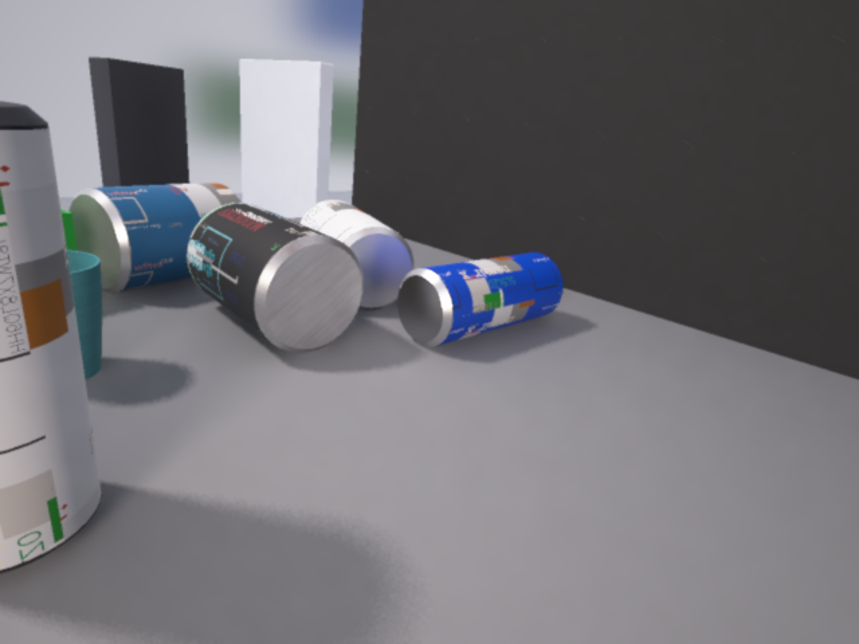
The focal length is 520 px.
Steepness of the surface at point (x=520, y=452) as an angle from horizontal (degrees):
0
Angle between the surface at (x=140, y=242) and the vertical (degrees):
10
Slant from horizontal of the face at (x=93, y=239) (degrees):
90
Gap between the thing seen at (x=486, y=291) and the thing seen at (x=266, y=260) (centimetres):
2.8
